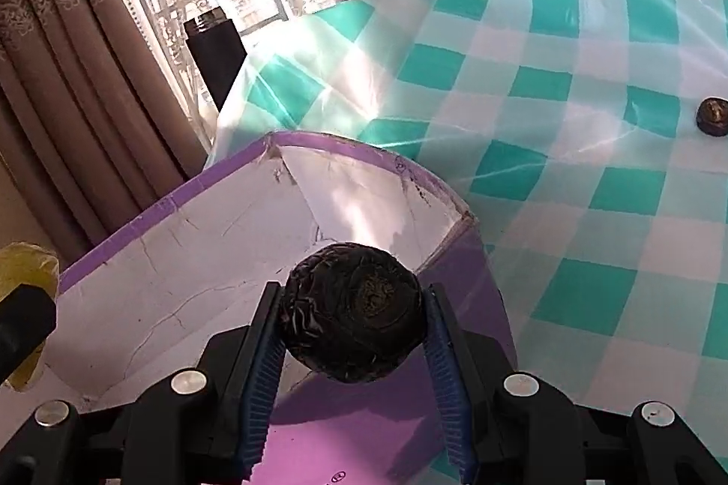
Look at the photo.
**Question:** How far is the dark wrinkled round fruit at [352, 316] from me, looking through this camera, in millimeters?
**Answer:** Estimated at 106 mm.

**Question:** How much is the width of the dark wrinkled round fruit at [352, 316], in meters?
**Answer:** It measures about 0.035 m.

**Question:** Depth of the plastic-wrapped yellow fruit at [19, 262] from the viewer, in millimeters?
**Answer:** 138 mm, roughly.

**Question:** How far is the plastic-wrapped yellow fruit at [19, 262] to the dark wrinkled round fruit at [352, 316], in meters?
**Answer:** Close to 0.129 m.

